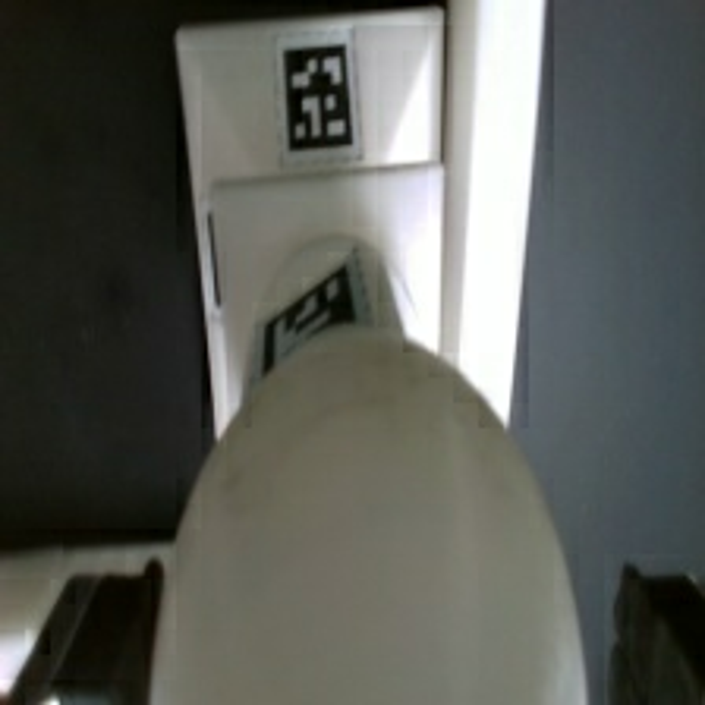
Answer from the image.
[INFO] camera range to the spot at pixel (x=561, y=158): 7.6 in
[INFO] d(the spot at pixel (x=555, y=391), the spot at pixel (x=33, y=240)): 8.1 in
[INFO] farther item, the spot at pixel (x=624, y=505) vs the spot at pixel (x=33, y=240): the spot at pixel (x=624, y=505)
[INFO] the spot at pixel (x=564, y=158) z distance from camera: 7.6 in
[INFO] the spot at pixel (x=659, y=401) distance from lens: 8.9 in
